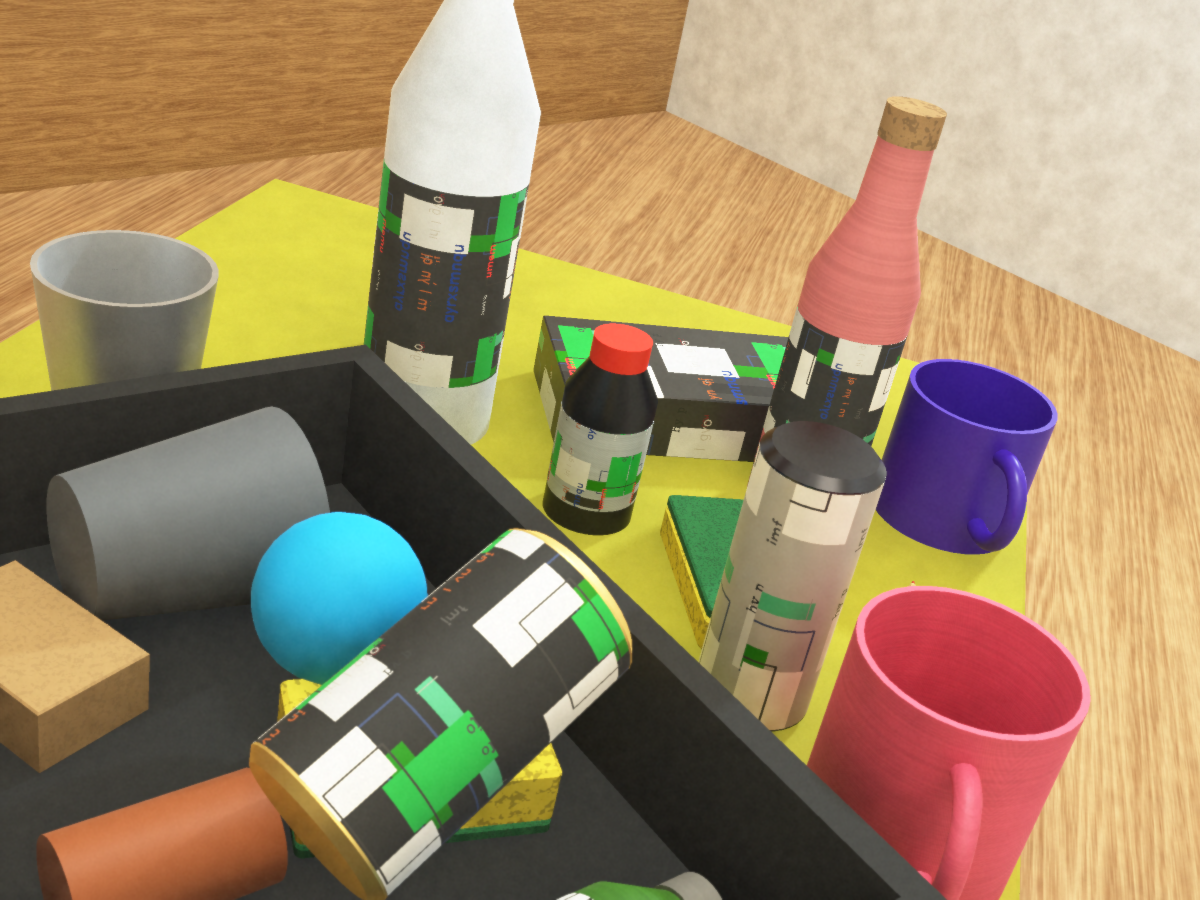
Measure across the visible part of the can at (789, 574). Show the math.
Physical size ≈ 5.2 cm
Endpoints: (729, 554), (846, 593)
Size in pixels = √((846 − 729)² + (593 − 554)²) = 123 px
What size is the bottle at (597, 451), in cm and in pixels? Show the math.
Physical size ≈ 11.0 cm
Endpoints: (580, 532), (626, 325)
Size in pixels = √((626 − 580)² + (532 − 325)²) = 212 px
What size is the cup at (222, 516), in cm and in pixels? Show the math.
Physical size ≈ 11.5 cm
Endpoints: (57, 570), (323, 484)
Size in pixels = √((323 − 57)² + (570 − 484)²) = 280 px
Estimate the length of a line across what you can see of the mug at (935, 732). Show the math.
Physical size ≈ 8.6 cm
Endpoints: (834, 685), (1051, 788)
Size in pixels = √((1051 − 834)² + (788 − 685)²) = 240 px
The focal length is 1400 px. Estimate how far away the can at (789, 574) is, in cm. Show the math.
Depth = focal length × physical size / size in pixels = 1400 × 5.2 / 123 = 59.2 cm
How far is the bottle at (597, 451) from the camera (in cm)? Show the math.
Depth = focal length × physical size / size in pixels = 1400 × 11.0 / 212 = 72.6 cm
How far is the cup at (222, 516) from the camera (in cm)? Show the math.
Depth = focal length × physical size / size in pixels = 1400 × 11.5 / 280 = 57.5 cm
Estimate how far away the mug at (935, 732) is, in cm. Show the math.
Depth = focal length × physical size / size in pixels = 1400 × 8.6 / 240 = 50.2 cm
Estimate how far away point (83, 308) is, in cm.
62.9
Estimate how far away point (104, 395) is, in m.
0.617
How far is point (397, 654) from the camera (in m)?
0.454
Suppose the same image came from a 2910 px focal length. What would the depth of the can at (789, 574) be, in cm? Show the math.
Depth = focal length × physical size / size in pixels = 2910 × 5.2 / 123 = 123.0 cm
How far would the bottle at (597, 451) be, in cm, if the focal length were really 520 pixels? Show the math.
Depth = focal length × physical size / size in pixels = 520 × 11.0 / 212 = 27.0 cm
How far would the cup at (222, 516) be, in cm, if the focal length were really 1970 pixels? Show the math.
Depth = focal length × physical size / size in pixels = 1970 × 11.5 / 280 = 80.9 cm
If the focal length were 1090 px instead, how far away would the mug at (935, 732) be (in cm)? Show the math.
Depth = focal length × physical size / size in pixels = 1090 × 8.6 / 240 = 39.1 cm
